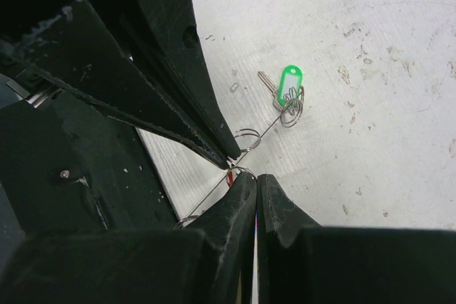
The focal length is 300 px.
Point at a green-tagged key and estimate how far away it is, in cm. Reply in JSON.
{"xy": [290, 82], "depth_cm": 32.2}
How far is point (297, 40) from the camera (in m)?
0.330
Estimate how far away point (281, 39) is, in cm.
32.8
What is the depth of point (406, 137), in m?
0.327
